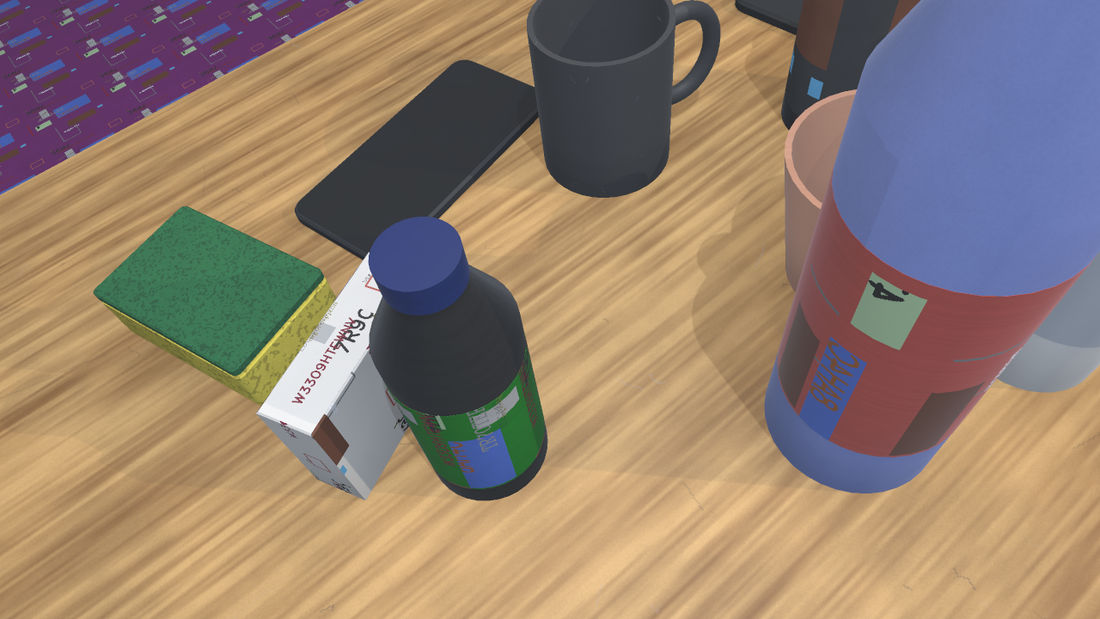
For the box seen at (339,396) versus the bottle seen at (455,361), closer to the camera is the bottle.
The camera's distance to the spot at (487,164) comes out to 18 inches.
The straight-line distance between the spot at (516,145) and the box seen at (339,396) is 9 inches.
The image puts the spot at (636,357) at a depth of 15 inches.
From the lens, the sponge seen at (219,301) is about 15 inches away.
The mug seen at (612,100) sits 15 inches from the camera.
